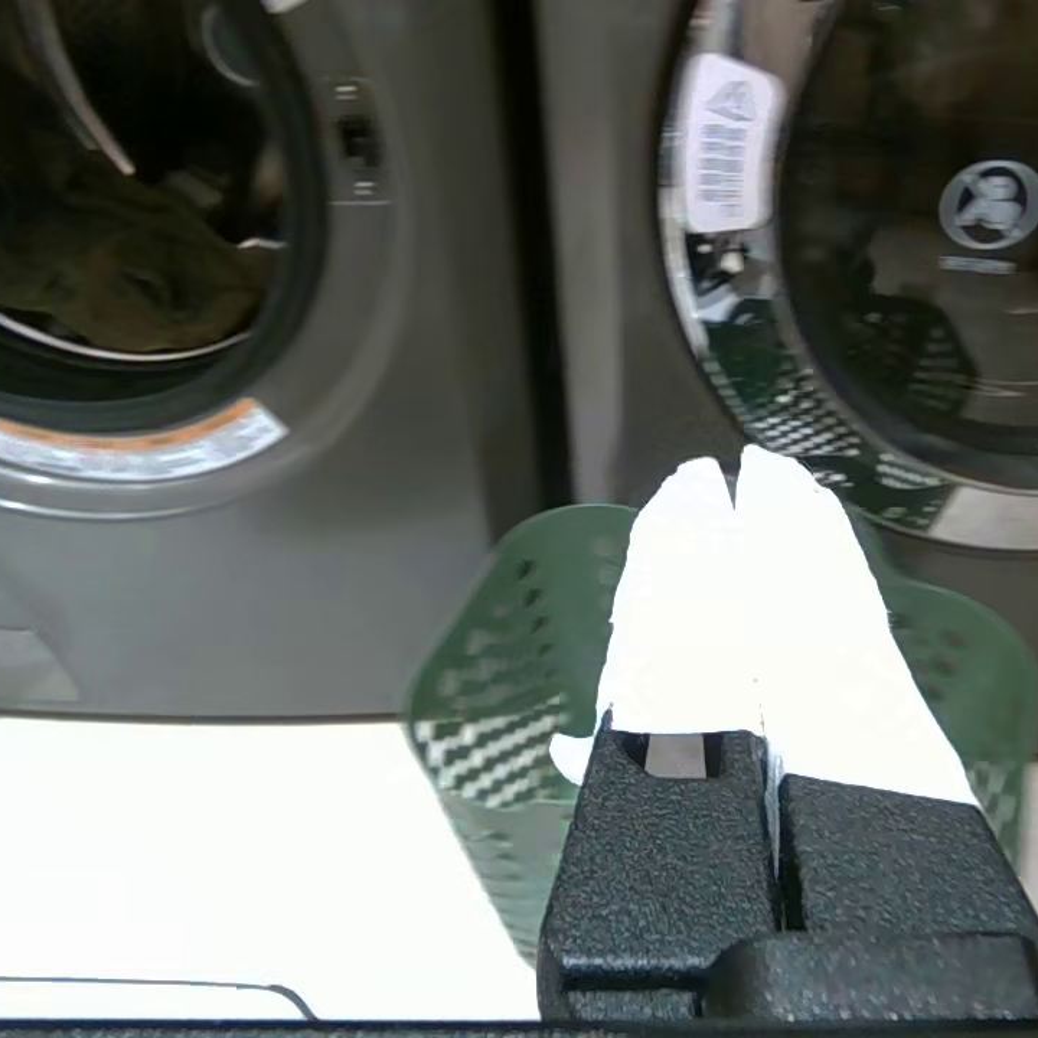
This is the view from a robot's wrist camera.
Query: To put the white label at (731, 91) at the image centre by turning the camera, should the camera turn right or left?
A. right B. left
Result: A
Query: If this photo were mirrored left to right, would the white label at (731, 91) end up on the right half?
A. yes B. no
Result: B
